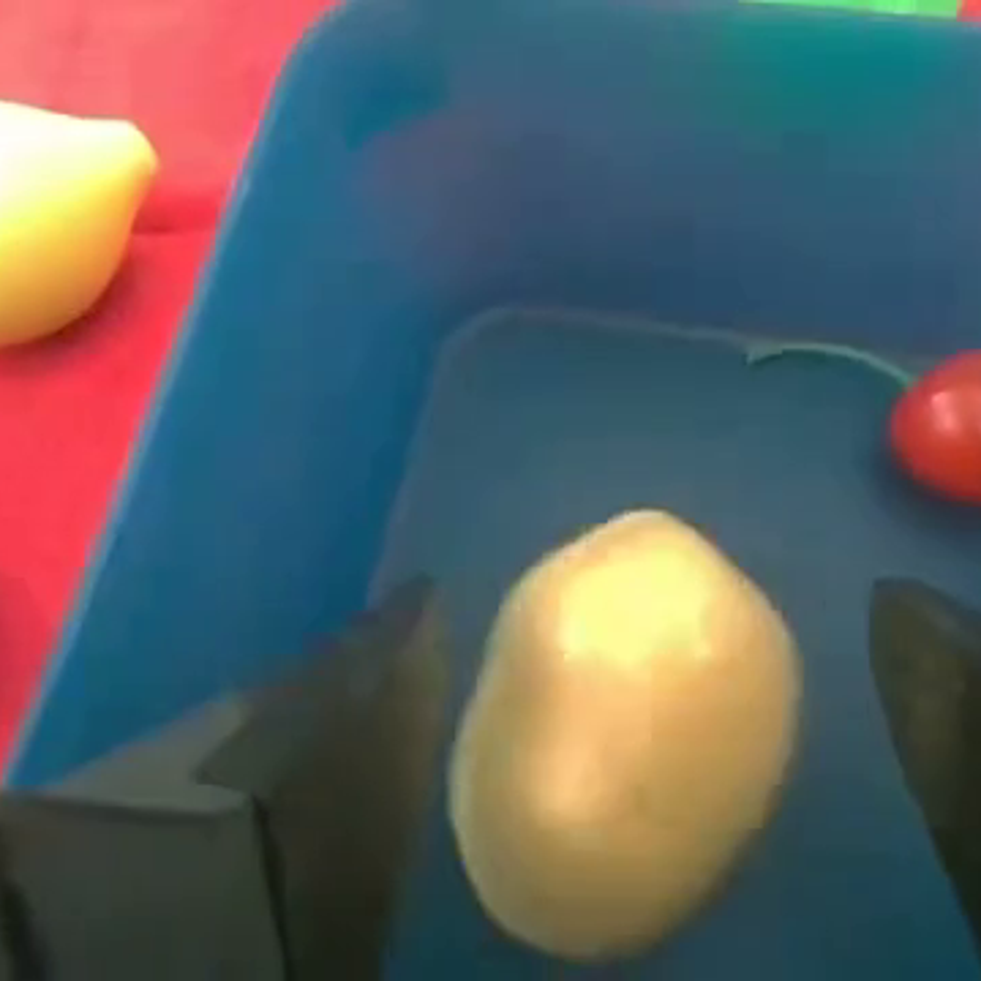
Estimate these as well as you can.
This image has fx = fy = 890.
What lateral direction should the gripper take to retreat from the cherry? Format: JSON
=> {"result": "left"}
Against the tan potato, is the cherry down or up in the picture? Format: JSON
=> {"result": "up"}
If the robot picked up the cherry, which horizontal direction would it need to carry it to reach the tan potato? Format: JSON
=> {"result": "left"}
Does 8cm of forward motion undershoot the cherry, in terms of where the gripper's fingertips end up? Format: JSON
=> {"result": false}
